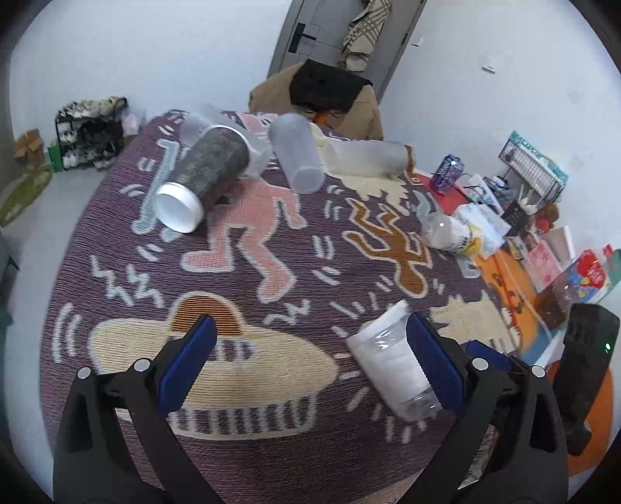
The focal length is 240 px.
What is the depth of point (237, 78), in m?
1.281
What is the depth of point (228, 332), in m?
0.199
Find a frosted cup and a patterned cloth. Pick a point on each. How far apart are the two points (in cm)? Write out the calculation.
Frosted cup: pixel (290, 133), depth ≈ 37.6 cm
Patterned cloth: pixel (281, 419), depth ≈ 16.2 cm
Offset in the image plane ≈ 34.0 cm
Depth offset = 37.6 - 16.2 = 21.4 cm
Total distance = sqrt(offset in the image plane^2 + depth offset^2) = sqrt(34.0^2 + 21.4^2) = 40.2 cm
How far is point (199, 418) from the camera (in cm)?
14.0
